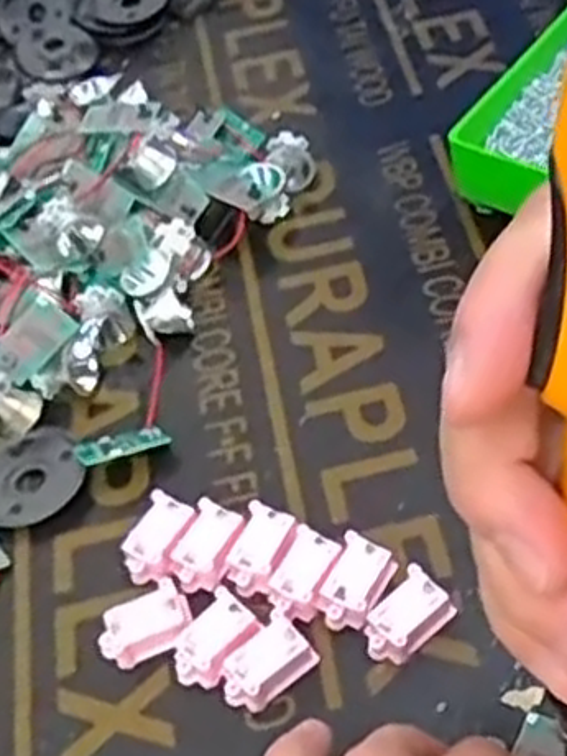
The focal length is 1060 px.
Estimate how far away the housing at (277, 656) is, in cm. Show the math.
Edges: (228, 704), (300, 632)
Physical size ≈ 3.3 cm
Size in the image = √((300 - 228)² + (704 - 632)²) = 102 px
Depth = focal length × physical size / size in the image = 1060 × 3.3 / 102 = 34.3 cm
